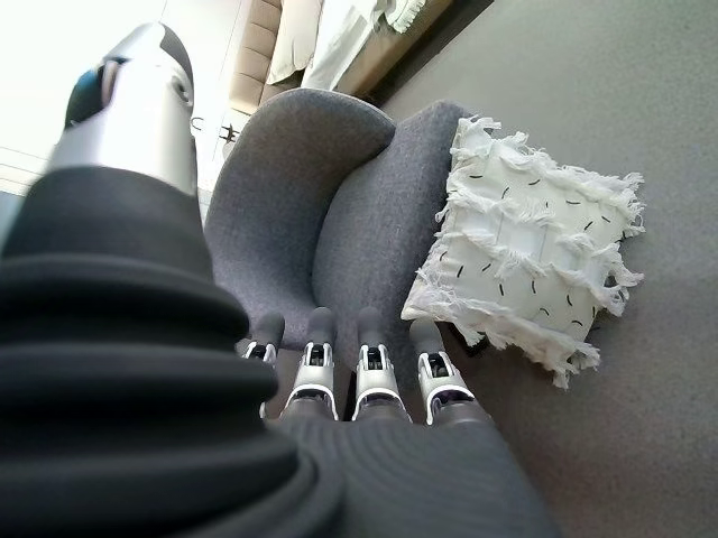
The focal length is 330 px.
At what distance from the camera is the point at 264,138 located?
102.3cm

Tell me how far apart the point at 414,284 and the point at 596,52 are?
752mm

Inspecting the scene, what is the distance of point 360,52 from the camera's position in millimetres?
1742

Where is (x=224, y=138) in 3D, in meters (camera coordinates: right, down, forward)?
(-0.644, -0.844, 2.023)

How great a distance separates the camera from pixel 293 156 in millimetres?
1036

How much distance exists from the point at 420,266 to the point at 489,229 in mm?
158

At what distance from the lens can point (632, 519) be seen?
1.804ft

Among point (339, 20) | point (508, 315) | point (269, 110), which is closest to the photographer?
point (508, 315)

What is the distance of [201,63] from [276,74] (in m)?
0.49

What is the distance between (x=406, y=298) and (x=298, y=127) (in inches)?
22.92

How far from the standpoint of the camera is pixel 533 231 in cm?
56.4

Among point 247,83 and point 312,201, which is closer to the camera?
point 312,201

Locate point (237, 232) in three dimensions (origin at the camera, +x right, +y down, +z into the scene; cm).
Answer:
(-31.7, -14.8, 113.2)

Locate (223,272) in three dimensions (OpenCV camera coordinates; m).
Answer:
(-0.340, -0.009, 1.060)

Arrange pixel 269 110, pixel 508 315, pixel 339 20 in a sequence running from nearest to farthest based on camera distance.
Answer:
1. pixel 508 315
2. pixel 269 110
3. pixel 339 20

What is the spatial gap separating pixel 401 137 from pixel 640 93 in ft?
1.64

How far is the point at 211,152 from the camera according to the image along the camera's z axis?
2039 mm

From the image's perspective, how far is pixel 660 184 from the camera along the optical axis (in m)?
0.62

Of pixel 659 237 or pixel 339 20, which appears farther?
pixel 339 20

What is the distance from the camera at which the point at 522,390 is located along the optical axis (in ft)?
2.58

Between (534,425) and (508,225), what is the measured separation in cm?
48.0

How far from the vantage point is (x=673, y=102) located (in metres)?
0.62
